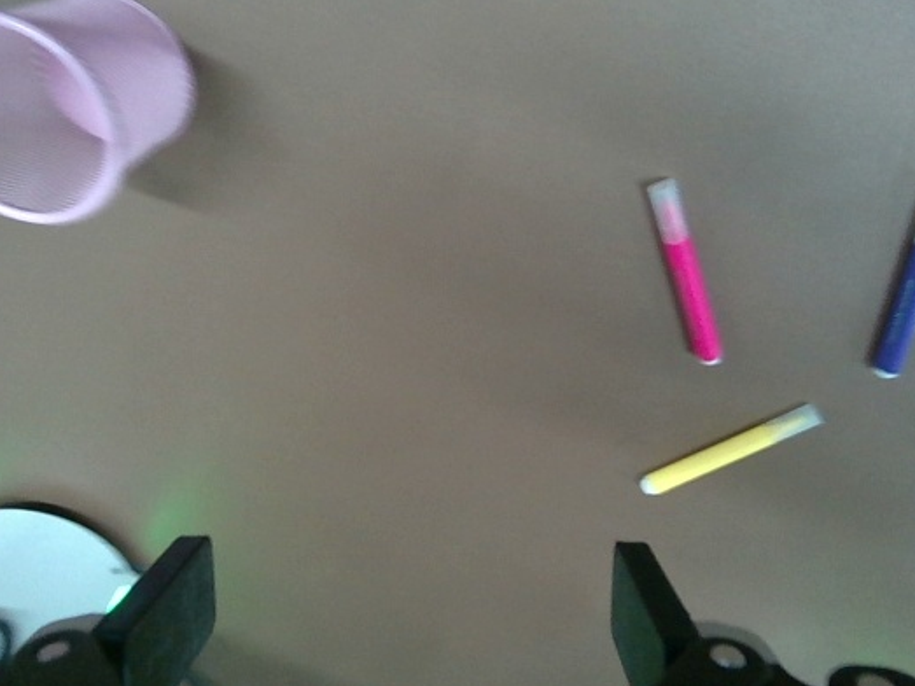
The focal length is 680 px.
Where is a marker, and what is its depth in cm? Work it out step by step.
Position in the image: (803, 419)
Edges: (643, 488), (818, 412)
Size in the image = sqrt((818 - 643)^2 + (488 - 412)^2) = 191 px
True size: about 13.3 cm
Distance from the camera = focal length * true size / size in the image = 680 * 13.3 / 191 = 47.4 cm
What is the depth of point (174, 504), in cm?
54.5
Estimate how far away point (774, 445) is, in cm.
49.1
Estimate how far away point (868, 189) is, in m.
0.385
